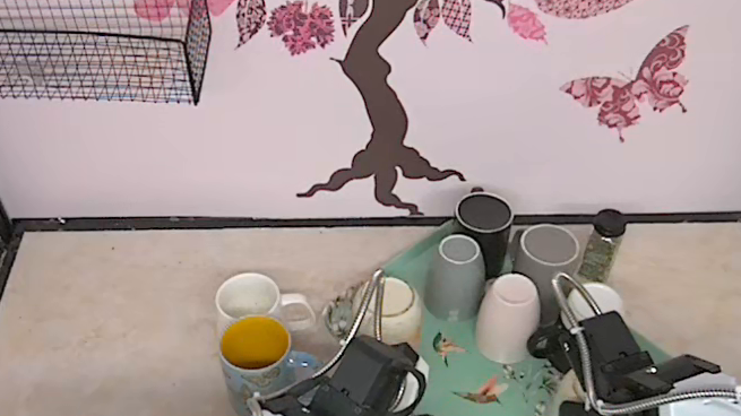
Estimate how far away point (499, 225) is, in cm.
109.4
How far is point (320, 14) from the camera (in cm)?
102.7
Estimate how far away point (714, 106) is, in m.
1.167
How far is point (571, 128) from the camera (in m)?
1.167
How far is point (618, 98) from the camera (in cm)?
114.8
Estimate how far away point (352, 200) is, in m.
1.243
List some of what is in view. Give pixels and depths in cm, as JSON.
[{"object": "black mug", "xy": [484, 214], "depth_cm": 111.1}, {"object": "spice jar black lid", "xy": [597, 260], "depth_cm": 112.6}]
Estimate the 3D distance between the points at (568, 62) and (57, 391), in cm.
79.3
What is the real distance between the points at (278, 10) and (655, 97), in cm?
53.7
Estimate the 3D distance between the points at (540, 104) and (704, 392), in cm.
61.9
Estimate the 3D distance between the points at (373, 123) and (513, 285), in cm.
31.8
